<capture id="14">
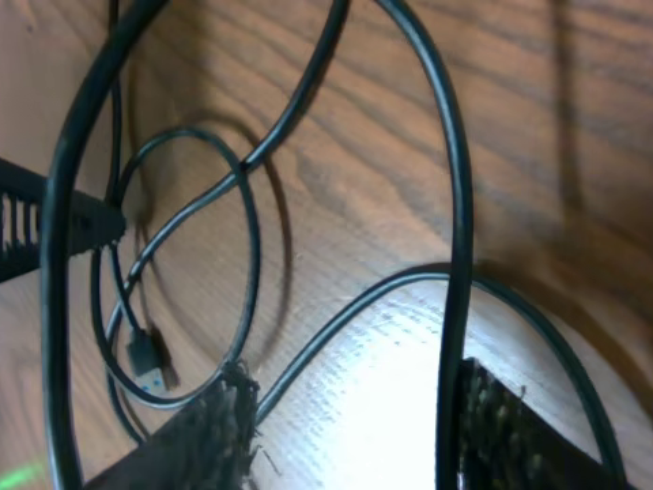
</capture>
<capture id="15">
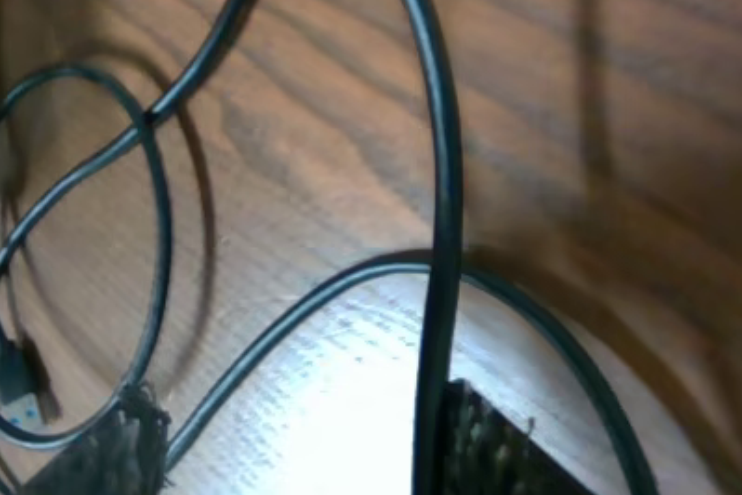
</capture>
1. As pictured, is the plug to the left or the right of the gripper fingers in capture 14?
left
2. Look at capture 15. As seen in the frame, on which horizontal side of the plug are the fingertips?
right
